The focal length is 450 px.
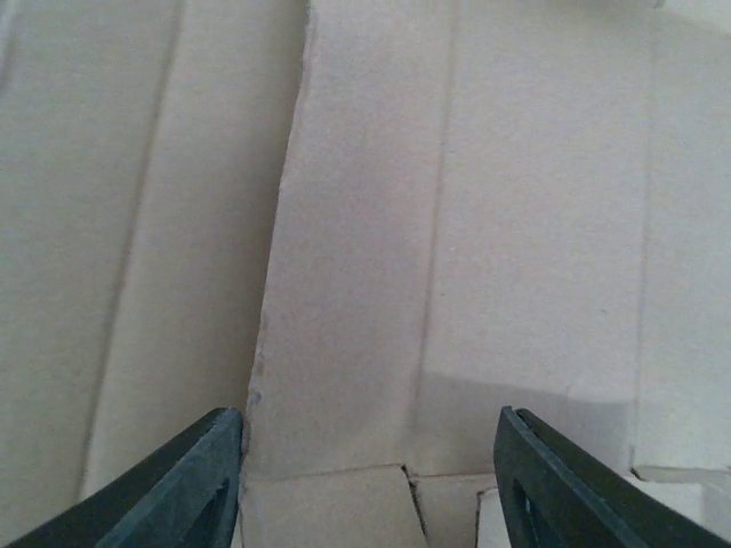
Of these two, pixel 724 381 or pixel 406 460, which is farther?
pixel 724 381

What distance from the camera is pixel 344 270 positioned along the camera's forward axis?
0.376 ft

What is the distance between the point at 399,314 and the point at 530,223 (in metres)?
0.051

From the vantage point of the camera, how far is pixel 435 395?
0.118m

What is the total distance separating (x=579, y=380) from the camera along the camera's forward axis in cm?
13.1

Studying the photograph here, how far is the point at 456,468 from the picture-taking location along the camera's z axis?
0.114 m

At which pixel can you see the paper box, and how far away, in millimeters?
[457, 228], 127 millimeters

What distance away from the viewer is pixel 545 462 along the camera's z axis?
2.87 inches

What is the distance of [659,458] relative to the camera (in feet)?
0.434

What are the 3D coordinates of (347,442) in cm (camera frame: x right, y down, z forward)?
(-0.4, 4.0, 10.7)

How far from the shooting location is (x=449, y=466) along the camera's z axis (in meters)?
0.114

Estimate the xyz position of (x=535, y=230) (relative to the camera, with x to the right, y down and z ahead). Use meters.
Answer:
(0.052, -0.013, 0.134)

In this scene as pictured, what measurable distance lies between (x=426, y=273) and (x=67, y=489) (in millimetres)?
101

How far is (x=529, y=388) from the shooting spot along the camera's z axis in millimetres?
126

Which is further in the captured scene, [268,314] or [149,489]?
[268,314]

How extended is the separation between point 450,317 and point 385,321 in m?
0.019

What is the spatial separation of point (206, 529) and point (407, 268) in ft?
0.245
